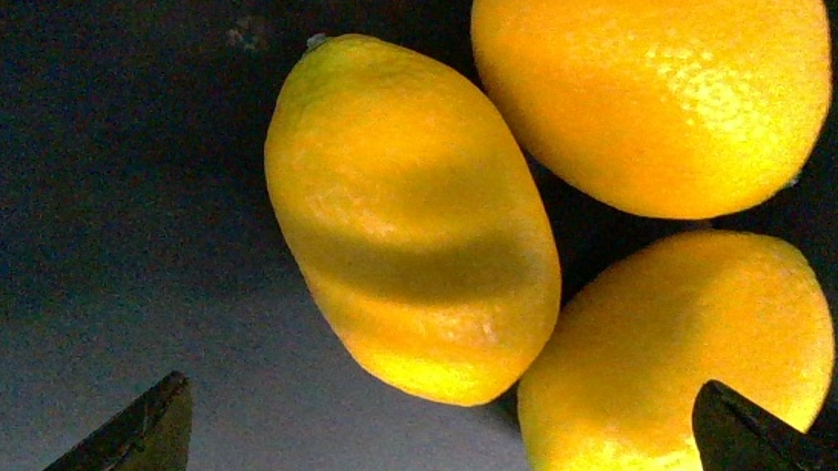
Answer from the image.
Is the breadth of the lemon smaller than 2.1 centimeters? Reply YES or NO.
NO

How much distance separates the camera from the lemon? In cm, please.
11.3 centimeters

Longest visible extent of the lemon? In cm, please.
8.2 centimeters

